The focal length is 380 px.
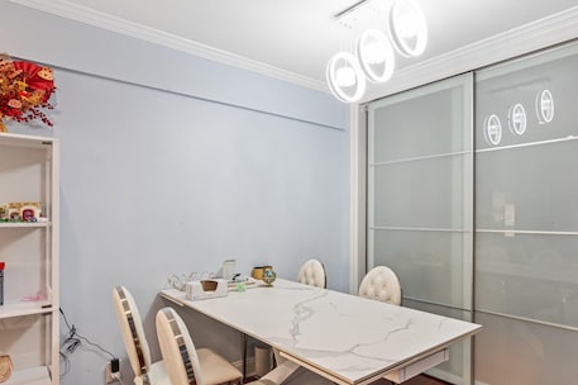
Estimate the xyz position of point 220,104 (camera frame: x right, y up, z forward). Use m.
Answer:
(-0.50, 0.66, 2.98)

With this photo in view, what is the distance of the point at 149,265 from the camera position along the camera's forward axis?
8.57 ft

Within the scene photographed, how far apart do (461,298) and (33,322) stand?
8.93ft

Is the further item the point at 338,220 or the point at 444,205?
the point at 338,220

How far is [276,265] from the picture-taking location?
10.5 ft

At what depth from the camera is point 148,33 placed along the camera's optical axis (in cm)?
266

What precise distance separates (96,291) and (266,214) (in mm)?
1309

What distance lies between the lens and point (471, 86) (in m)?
2.69

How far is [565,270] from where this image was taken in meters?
2.13

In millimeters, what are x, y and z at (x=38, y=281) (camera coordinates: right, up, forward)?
(-1388, -506, 2251)

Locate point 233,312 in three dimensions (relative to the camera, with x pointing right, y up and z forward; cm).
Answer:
(-30, -66, 208)

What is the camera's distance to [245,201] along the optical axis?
3065 mm

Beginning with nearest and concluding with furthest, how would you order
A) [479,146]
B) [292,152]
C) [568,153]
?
[568,153]
[479,146]
[292,152]

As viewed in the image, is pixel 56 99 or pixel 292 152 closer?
pixel 56 99

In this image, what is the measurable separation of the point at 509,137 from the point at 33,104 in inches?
111

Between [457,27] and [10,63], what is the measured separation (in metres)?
2.53

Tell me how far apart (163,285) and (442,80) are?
255 centimetres

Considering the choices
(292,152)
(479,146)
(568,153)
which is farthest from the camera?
(292,152)

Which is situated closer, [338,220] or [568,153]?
[568,153]

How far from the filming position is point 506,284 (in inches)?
95.2

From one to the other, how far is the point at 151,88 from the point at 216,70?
1.69ft

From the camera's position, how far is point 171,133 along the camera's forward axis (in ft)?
9.02

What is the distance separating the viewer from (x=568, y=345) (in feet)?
6.85
